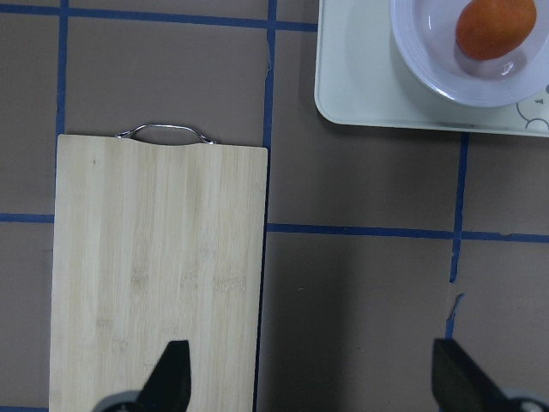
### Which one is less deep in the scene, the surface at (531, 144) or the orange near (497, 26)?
It's the orange near (497, 26).

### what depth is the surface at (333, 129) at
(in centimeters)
48cm or so.

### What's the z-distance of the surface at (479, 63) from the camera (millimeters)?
464mm, roughly.

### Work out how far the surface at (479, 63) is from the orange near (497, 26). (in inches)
approx 3in

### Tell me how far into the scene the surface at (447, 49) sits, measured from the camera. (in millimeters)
Its depth is about 475mm.

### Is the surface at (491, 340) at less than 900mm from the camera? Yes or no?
yes

